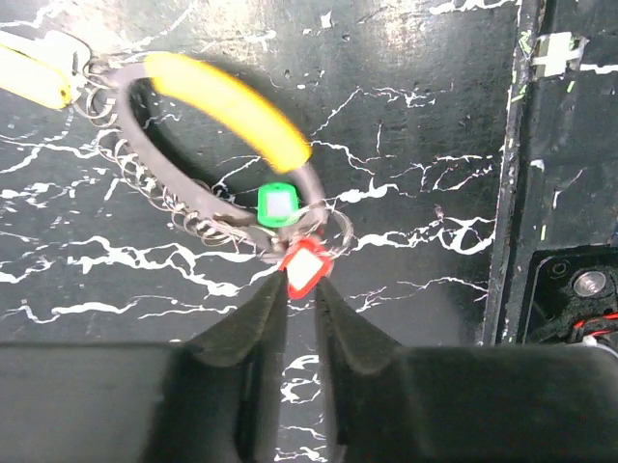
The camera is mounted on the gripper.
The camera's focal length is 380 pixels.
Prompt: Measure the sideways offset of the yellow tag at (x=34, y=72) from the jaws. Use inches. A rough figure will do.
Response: Left by 6 in.

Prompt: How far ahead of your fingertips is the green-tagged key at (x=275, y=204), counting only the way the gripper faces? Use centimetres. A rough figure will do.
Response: 7 cm.

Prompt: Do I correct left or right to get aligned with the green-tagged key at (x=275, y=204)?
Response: Left.

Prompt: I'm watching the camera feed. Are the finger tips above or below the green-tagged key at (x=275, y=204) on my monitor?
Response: Below.

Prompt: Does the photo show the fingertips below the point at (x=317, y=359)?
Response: No.

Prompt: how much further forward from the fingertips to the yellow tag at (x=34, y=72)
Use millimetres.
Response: 111 mm.

